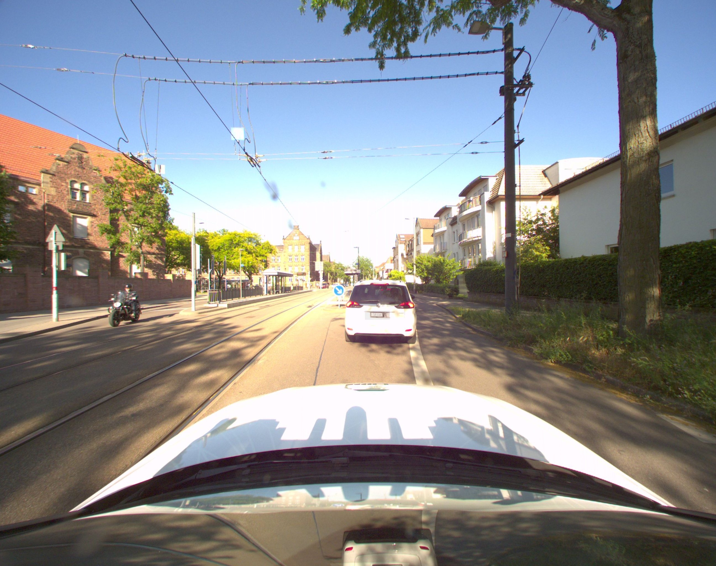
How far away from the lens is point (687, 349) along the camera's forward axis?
139 inches

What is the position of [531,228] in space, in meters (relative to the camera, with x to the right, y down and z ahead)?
(12.03, -3.74, 19.19)

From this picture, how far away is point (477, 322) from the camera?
31.7 feet

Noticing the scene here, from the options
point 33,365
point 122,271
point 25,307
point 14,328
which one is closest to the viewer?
point 33,365

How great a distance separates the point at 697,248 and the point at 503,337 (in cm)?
485

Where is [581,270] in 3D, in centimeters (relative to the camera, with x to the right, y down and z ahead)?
(772, -38, 948)

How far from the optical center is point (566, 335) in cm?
547

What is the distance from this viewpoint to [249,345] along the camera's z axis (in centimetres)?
686

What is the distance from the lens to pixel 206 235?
57833mm

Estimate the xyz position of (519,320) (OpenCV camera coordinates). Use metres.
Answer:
(4.24, 1.05, 7.27)

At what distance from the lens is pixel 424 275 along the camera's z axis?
34.3 metres

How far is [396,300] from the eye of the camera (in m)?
6.30

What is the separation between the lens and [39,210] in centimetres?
2835

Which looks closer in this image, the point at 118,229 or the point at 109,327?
the point at 109,327

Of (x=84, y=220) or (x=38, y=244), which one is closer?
(x=38, y=244)

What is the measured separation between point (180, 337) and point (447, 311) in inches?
471

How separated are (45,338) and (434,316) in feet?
45.2

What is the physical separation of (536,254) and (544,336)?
12.9 meters

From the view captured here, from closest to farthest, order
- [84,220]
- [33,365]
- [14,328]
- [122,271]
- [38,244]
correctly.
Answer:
[33,365] < [14,328] < [38,244] < [84,220] < [122,271]

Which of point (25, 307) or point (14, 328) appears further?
point (25, 307)

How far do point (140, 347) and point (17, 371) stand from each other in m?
1.92

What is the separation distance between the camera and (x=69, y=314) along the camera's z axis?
14.3 metres

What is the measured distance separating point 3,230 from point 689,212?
3509cm
